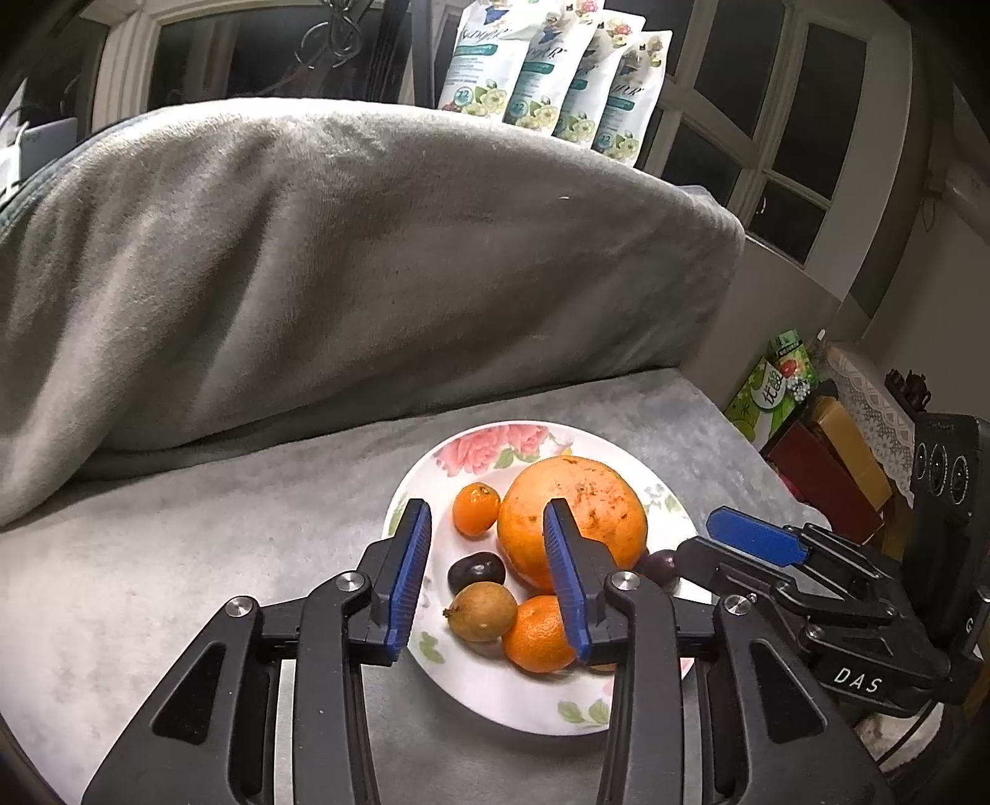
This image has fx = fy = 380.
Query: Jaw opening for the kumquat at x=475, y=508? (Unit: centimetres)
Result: 2.9
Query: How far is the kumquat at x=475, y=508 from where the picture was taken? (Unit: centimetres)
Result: 18.4
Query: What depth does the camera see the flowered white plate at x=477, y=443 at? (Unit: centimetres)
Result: 21.9
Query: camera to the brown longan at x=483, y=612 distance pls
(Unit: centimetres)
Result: 13.6
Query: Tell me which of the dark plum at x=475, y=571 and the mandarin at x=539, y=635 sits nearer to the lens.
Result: mandarin
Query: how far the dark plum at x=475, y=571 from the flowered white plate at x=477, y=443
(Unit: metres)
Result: 0.078
